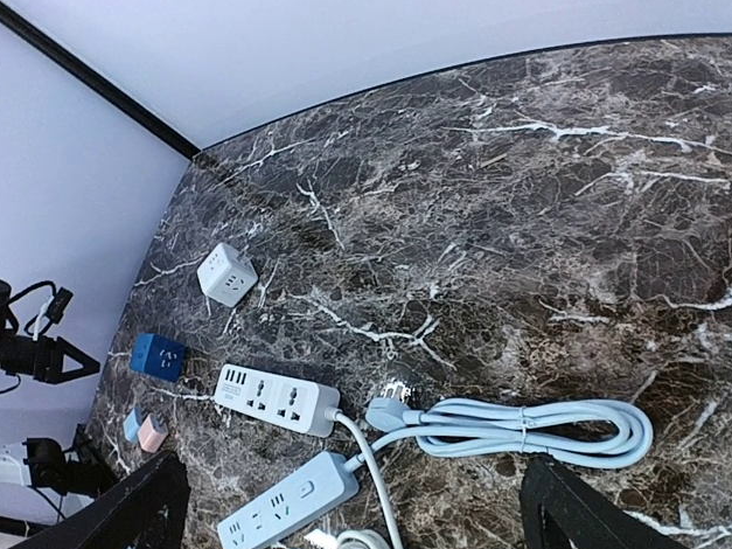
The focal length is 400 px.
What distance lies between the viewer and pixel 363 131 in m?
0.535

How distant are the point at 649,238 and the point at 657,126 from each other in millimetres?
126

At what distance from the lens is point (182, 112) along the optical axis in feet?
2.616

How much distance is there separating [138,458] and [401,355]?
0.476 meters

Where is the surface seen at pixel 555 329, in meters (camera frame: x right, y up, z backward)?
(0.148, -0.043, -0.288)

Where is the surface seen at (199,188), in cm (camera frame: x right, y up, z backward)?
(-35.0, 18.1, -77.9)

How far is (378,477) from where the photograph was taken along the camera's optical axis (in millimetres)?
292

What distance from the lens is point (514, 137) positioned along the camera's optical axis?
1.273 ft

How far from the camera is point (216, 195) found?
28.06 inches

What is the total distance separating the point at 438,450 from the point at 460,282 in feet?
0.499

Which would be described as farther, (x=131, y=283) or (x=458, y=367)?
(x=131, y=283)

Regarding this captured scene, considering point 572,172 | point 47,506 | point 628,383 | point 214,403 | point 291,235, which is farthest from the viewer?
point 47,506

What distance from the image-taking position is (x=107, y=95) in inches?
28.70

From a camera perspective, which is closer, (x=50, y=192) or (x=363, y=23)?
(x=363, y=23)

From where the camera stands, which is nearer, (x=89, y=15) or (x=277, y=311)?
(x=277, y=311)

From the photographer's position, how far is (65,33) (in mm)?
576

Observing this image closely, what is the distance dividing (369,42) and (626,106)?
36.8 cm

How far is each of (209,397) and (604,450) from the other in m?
0.449

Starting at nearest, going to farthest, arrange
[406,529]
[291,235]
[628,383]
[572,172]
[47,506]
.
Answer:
[628,383]
[406,529]
[572,172]
[291,235]
[47,506]

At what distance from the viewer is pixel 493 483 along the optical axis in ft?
0.860

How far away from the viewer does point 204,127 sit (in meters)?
0.839

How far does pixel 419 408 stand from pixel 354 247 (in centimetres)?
19.9

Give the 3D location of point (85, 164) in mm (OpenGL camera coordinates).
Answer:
(-628, 251, -724)
